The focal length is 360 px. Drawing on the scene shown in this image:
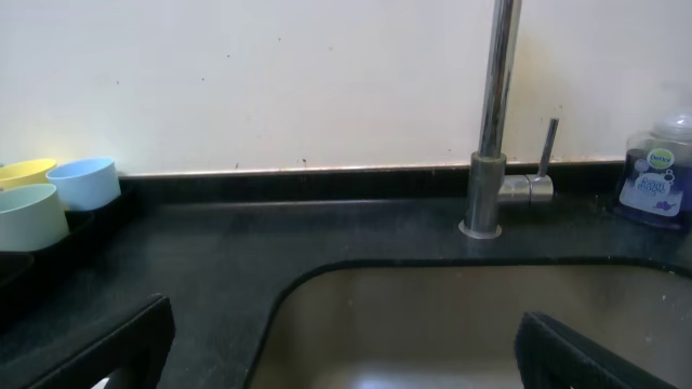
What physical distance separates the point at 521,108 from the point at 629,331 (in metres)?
0.280

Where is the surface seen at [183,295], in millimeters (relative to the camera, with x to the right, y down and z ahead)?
(-162, 98, 354)

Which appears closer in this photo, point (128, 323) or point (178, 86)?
point (128, 323)

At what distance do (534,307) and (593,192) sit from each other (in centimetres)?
21.6

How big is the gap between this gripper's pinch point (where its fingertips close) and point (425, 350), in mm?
273

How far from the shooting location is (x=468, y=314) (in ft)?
1.258

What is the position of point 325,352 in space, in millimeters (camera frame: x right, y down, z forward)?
(-18, 147, 336)

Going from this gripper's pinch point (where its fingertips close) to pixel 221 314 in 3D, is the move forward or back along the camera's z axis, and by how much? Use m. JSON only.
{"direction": "forward", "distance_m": 0.227}

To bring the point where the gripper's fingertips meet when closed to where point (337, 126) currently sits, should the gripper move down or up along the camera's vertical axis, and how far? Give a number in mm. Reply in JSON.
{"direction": "up", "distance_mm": 126}

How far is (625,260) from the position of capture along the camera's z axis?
14.52 inches

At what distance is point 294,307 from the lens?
347 millimetres

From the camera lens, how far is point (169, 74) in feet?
1.497

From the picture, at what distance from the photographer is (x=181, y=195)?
51.8cm

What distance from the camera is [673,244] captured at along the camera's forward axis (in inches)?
15.08

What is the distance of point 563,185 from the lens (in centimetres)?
48.9

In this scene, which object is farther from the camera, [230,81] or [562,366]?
[230,81]

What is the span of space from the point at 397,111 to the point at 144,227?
0.373 metres

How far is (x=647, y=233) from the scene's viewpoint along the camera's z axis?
402 millimetres

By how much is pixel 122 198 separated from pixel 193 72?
0.658 ft

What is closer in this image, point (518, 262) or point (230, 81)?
point (518, 262)

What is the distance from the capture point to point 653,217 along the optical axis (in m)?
0.414

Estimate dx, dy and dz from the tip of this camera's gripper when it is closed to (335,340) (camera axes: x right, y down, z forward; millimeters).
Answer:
(-9, 112, 253)

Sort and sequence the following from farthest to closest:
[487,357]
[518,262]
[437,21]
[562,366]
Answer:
[437,21]
[518,262]
[487,357]
[562,366]

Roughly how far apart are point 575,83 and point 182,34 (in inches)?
19.57

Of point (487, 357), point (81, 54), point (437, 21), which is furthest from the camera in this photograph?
point (81, 54)

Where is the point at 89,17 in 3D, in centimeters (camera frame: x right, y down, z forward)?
(-31.4, -22.2, 43.2)

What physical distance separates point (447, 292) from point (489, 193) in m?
0.118
